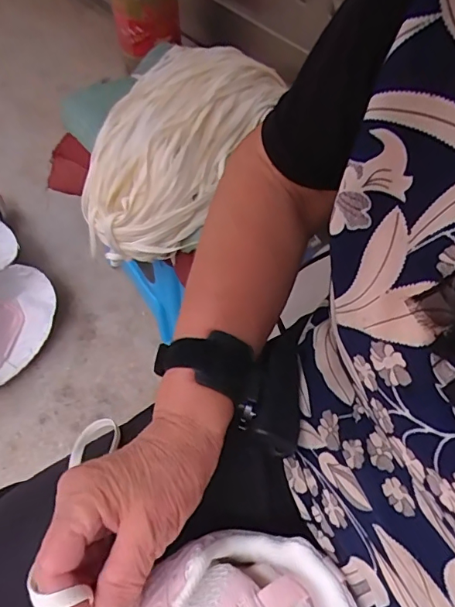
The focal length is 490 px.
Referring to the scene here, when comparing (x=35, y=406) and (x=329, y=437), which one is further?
(x=35, y=406)

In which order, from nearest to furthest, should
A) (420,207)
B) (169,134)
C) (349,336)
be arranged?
1. (420,207)
2. (349,336)
3. (169,134)

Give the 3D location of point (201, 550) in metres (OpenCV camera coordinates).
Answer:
(-0.015, 0.141, 0.277)

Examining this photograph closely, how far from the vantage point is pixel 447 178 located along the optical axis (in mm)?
216

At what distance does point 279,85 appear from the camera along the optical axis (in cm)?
70.0

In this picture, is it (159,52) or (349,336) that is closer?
(349,336)

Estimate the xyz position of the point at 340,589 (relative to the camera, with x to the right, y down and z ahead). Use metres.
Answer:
(0.064, 0.162, 0.276)

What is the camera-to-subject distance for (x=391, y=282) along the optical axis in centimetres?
23.9

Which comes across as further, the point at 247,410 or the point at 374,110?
the point at 247,410

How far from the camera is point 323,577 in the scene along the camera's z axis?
0.924ft

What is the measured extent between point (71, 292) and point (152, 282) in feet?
0.69

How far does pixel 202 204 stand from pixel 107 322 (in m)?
0.40

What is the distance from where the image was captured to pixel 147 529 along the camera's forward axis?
0.809 ft

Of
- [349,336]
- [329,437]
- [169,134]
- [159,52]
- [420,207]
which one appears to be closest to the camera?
[420,207]

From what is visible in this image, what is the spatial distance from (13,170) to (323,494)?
1023mm

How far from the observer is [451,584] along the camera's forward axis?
246mm

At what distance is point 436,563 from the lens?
251mm

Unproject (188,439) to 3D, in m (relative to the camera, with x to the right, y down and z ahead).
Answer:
(-0.022, 0.077, 0.275)

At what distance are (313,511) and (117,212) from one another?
0.41m

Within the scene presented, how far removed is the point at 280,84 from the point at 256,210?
0.47m

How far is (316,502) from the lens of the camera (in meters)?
0.31

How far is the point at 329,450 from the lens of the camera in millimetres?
298

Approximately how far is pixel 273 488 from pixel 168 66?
1.965 ft
